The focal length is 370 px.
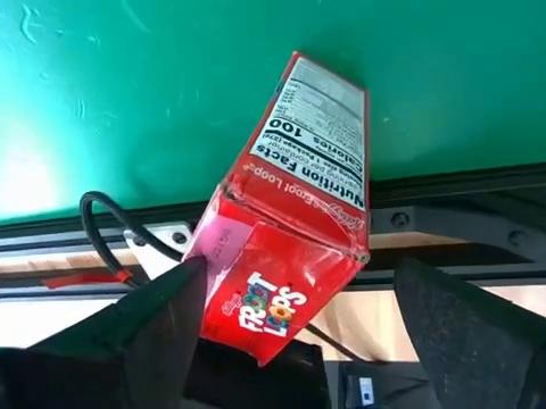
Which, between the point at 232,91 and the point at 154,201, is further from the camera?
the point at 154,201

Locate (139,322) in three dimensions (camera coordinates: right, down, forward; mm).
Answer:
(-24, 21, 66)

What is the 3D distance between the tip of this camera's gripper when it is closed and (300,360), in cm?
7.1

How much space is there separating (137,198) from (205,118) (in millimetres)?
80

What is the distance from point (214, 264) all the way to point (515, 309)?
0.231ft

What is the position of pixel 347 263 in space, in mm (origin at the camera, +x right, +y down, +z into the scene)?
(18, 15, 92)

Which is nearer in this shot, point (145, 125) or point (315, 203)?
point (315, 203)

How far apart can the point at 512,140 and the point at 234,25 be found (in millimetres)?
149

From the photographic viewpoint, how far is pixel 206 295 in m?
0.107

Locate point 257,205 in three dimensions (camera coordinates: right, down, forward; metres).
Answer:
(-0.004, 0.000, 0.090)

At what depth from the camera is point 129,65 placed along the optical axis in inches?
7.54

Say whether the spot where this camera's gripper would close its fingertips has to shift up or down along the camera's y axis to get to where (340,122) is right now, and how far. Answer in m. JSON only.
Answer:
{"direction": "up", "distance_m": 0.051}

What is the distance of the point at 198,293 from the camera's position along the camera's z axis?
0.311ft

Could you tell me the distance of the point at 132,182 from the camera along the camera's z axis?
237 millimetres

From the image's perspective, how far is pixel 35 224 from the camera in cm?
26.4

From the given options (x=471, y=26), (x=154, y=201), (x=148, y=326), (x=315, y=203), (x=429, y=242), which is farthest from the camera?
(x=154, y=201)

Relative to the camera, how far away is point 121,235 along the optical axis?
0.795ft

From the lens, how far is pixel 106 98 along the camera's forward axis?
20.5cm

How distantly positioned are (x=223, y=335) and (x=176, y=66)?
0.450 feet

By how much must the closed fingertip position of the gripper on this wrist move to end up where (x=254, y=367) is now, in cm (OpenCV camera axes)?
(-1.6, 4.2, 2.9)

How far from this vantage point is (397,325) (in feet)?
0.861

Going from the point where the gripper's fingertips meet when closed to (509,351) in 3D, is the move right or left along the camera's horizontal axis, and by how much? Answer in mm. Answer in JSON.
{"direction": "right", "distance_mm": 32}

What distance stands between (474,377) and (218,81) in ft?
0.549

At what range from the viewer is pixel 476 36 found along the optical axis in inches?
6.40

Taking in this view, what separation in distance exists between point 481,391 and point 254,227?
58mm

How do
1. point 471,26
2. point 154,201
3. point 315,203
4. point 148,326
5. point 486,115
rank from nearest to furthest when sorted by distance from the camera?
point 148,326, point 315,203, point 471,26, point 486,115, point 154,201

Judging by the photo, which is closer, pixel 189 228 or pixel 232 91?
pixel 232 91
